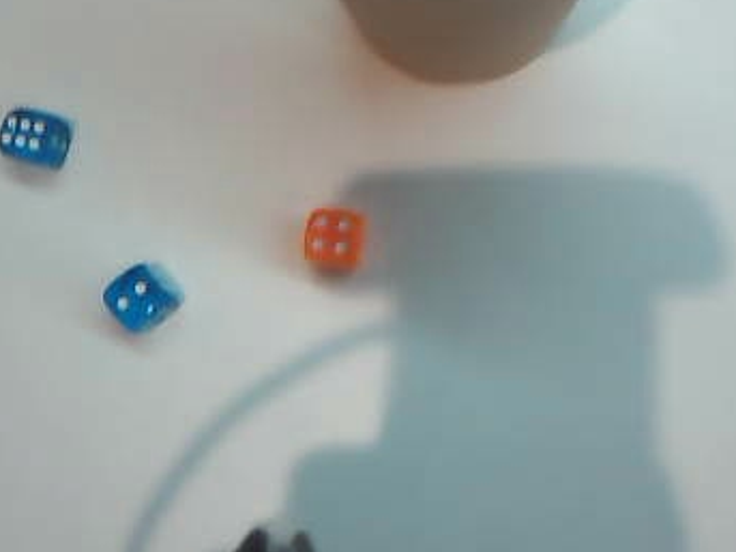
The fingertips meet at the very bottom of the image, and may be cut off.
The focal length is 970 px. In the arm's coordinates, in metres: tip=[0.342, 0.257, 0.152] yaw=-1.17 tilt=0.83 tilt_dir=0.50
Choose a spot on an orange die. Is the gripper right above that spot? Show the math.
Orange die: pixel (335, 237)
Going straight down, the gripper lands at: (386, 481)
Error right in the image ≈ -0.011 m
Error up in the image ≈ 0.049 m
Image right, in the arm's axes = (cos(yaw), sin(yaw)) = (cos(-1.17), sin(-1.17)) = (0.390, -0.921)
Image up, in the arm's axes = (-sin(yaw), cos(yaw)) = (0.921, 0.390)
Move = error right * image right + error up * image up = -0.011 * (0.390, -0.921) + 0.049 * (0.921, 0.390) = (0.041, 0.029) m
Target = tip + move = (0.342, 0.257) + (0.041, 0.029) = (0.383, 0.286) m
Length of the move = sqrt(0.041^2 + 0.029^2) = 0.050 m
Lined up (within 0.02 m)? 0.050 >= 0.02, so no
